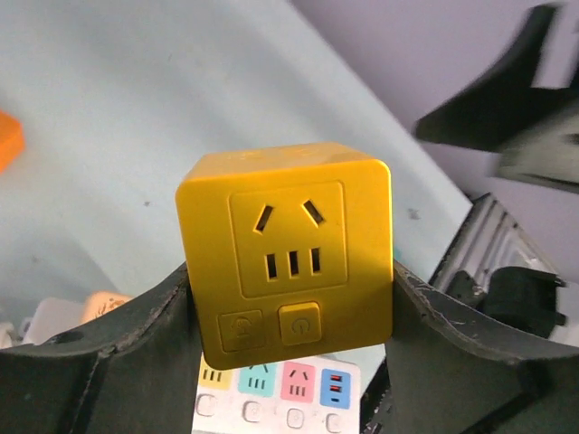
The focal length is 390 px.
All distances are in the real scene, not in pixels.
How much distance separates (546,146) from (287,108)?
431mm

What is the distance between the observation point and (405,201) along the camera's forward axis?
59.9 cm

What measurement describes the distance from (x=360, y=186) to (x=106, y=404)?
0.252ft

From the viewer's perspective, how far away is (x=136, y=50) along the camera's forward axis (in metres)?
0.484

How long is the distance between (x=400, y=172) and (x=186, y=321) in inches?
22.06

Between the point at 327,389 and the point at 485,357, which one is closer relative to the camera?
the point at 485,357

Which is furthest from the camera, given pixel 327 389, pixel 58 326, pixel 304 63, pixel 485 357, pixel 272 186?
pixel 304 63

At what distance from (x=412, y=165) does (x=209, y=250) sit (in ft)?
1.940

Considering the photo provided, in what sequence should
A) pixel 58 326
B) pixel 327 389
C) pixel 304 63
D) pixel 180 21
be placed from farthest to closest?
pixel 304 63 → pixel 180 21 → pixel 327 389 → pixel 58 326

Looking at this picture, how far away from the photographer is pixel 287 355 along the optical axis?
118 millimetres

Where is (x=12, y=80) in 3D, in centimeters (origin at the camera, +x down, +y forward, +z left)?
(-13.8, 39.8, 27.8)

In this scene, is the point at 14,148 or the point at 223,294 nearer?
the point at 223,294

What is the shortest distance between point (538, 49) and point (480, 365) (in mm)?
267

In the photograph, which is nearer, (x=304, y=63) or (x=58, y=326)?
(x=58, y=326)

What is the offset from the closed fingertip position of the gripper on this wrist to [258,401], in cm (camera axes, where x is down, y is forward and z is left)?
(14.6, 19.5, 3.1)

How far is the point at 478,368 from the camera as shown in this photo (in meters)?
0.068

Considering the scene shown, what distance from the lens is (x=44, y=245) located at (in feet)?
1.144

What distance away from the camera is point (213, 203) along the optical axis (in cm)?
10.4

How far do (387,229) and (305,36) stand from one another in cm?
62.9

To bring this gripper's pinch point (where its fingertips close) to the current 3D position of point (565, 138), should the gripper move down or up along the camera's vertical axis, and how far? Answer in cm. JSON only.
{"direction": "up", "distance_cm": 5.3}

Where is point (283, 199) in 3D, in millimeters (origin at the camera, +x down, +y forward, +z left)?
(-5, 106, 2)

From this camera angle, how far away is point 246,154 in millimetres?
143

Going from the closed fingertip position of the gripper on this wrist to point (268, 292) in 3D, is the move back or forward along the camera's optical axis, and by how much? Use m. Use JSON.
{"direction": "back", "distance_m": 0.037}

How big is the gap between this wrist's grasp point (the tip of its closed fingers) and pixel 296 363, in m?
0.258

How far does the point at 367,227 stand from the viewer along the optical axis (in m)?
0.111

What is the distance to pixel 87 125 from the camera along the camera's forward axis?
415mm

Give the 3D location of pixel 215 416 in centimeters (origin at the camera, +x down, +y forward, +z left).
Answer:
(16.6, 32.4, 6.1)
